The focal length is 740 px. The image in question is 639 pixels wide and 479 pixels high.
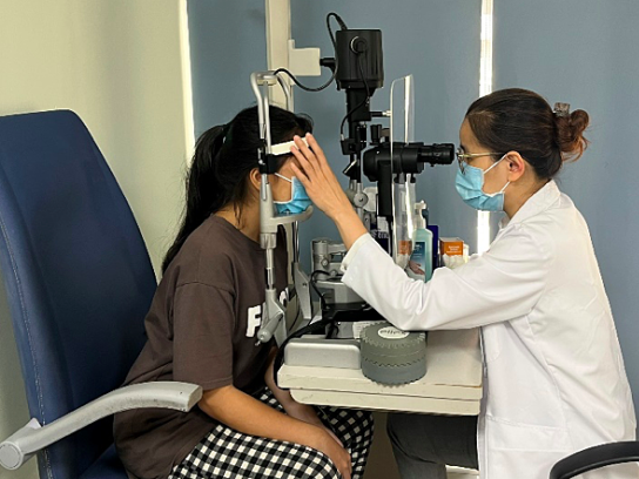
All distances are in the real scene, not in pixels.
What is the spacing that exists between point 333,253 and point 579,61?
38.4 inches

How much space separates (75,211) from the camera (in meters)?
1.44

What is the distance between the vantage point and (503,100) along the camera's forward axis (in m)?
1.45

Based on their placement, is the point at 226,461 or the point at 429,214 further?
the point at 429,214

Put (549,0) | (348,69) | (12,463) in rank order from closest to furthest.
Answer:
1. (12,463)
2. (348,69)
3. (549,0)

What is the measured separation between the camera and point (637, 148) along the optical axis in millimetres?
2097

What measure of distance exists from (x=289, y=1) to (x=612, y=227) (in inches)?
45.7

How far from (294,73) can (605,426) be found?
46.5 inches

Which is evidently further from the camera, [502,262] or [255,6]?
[255,6]

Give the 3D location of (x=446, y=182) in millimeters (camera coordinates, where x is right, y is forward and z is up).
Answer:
(388, 2227, 173)

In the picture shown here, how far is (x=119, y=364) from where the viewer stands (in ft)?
4.90

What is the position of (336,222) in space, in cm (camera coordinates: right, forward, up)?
(3, 141, 3)

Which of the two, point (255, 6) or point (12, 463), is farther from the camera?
point (255, 6)

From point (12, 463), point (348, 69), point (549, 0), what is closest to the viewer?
point (12, 463)

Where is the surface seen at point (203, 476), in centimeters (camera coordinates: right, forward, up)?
(-21, 134, -43)

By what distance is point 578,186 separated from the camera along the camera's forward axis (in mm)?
2155

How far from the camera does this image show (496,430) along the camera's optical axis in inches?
54.9

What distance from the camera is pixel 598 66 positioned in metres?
2.07

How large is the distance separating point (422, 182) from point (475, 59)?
15.5 inches

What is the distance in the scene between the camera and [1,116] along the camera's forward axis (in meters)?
1.36

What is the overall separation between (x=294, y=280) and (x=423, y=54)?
2.88 feet

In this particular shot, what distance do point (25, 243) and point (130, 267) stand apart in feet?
1.10

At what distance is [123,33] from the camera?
6.29 feet
